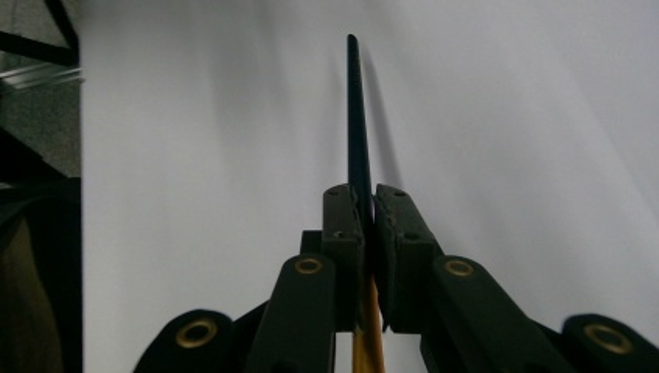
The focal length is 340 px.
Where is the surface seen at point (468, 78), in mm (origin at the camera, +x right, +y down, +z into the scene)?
(71, -55, 171)

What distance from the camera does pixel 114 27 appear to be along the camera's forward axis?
20.3 centimetres

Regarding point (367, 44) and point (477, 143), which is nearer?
point (477, 143)

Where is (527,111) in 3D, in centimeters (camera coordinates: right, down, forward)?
(9.6, -3.6, 16.2)

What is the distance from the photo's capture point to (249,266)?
0.15 metres

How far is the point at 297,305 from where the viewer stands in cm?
5.9

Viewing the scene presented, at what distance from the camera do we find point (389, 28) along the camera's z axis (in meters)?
0.19

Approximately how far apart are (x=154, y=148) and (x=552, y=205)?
0.19m

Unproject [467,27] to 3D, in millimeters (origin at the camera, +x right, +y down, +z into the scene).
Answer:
(74, -86, 181)

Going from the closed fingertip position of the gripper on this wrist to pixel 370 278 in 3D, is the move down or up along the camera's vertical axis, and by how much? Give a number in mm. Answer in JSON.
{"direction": "down", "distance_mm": 17}

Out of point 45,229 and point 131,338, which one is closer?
point 131,338

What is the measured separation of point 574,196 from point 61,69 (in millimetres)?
1247

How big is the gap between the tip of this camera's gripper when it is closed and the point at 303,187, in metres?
0.05

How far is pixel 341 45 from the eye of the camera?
0.607ft

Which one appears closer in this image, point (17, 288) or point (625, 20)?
point (625, 20)

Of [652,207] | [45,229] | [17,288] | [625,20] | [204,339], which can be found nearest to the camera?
[204,339]

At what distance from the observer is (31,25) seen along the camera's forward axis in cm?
102.4

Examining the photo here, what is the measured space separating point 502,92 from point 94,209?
21.0cm

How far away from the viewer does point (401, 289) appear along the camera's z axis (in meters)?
0.07

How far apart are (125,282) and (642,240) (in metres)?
0.22

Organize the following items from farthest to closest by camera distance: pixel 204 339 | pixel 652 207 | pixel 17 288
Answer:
pixel 17 288 > pixel 652 207 > pixel 204 339

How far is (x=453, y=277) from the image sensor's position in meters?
0.07

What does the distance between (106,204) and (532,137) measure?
20.8 cm

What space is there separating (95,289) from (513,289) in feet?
0.60

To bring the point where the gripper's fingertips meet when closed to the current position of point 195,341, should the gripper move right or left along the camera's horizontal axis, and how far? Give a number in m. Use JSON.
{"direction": "left", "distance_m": 0.030}

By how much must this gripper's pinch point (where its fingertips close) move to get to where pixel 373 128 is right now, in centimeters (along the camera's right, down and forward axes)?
(1.3, -3.5, 5.5)

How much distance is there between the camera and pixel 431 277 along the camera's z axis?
0.07 m
